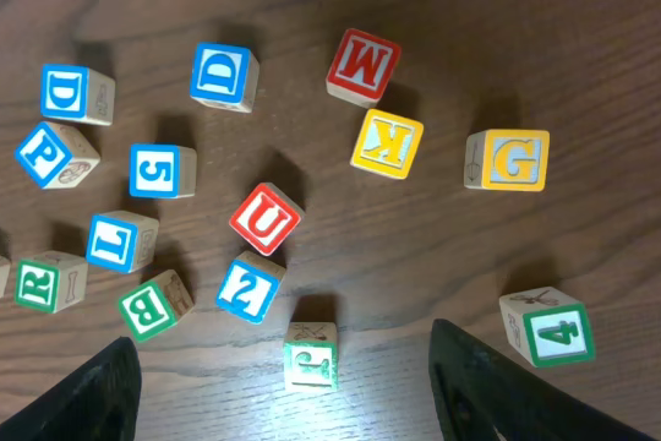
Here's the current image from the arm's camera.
Scrolling through this picture from its upper end, which of the block at 504,163 or the cube at 546,317 do you come across first?
=> the block
Seen from the camera, to align the gripper with the block at 504,163, should I move the gripper right or left?
=> right
A crop window starts centred on the image; to move it farther from the cube at 546,317, should it slide left or right?
=> left
